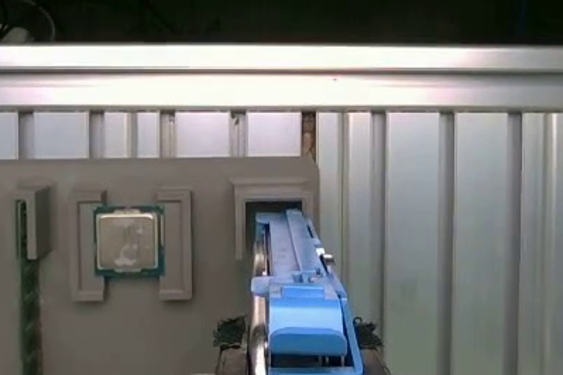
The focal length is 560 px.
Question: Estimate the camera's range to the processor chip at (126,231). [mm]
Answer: 294 millimeters.

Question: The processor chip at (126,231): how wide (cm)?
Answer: 3.5 centimeters.

